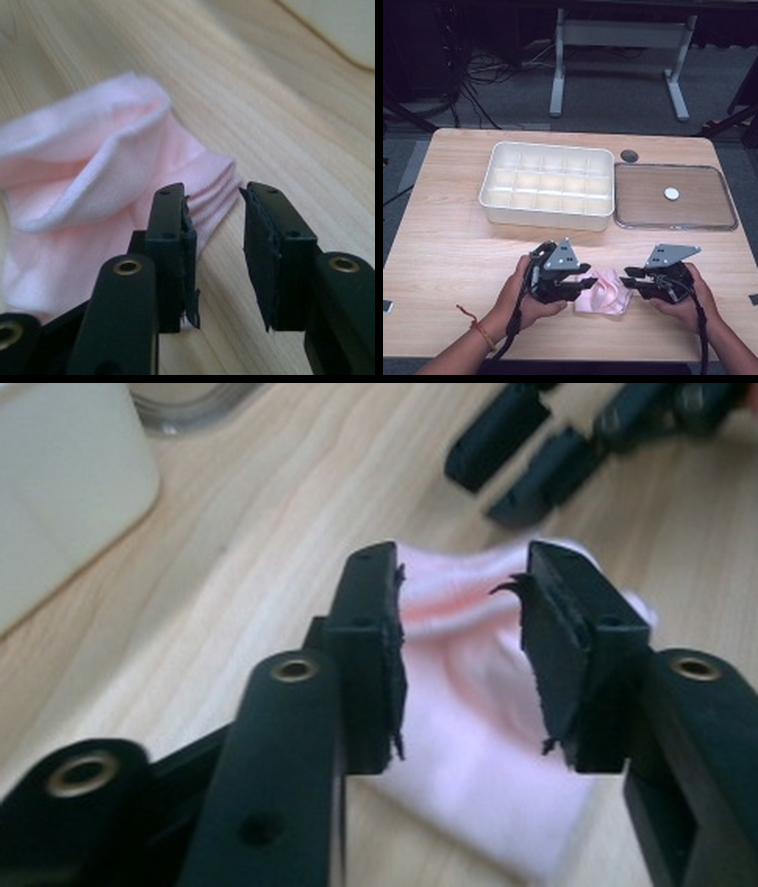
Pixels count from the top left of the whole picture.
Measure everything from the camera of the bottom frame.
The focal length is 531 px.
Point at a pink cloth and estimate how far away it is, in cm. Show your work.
Pixel: (481, 705)
Opposite edges: (470, 847), (512, 543)
Apparent size = √((512 − 470)² + (847 − 543)²) = 307 px
Real size ≈ 9.8 cm
Depth = focal length × real size ÷ apparent size = 531 × 9.8 ÷ 307 = 17.0 cm
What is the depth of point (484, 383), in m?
0.275
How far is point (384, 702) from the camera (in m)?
0.075
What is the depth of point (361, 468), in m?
0.235
